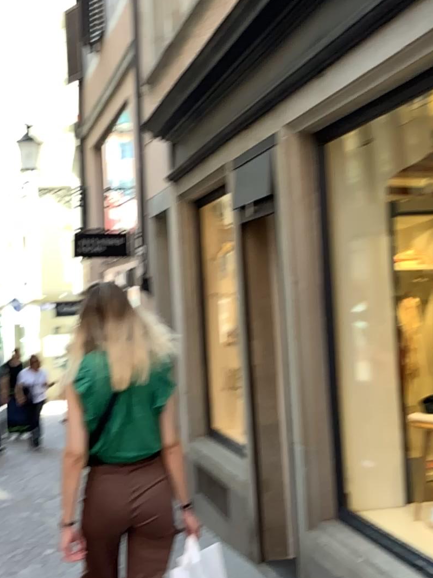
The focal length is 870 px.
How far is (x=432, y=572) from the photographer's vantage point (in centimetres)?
357

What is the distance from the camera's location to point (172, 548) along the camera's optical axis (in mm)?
3177

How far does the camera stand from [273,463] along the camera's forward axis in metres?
4.91

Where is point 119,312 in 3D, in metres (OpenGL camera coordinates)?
(-0.35, -0.08, -3.17)

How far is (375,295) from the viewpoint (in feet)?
15.1

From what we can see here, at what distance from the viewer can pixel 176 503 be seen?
3175mm

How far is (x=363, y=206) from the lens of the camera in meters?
4.60

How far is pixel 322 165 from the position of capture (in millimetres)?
4563

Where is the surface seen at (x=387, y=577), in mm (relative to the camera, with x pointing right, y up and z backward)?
(710, -1189, -3691)

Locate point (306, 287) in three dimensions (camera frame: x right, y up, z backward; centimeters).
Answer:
(47, 1, -456)

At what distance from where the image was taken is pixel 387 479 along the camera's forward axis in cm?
460

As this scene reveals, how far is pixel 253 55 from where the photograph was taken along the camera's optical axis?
15.8 feet

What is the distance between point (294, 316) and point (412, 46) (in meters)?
1.76
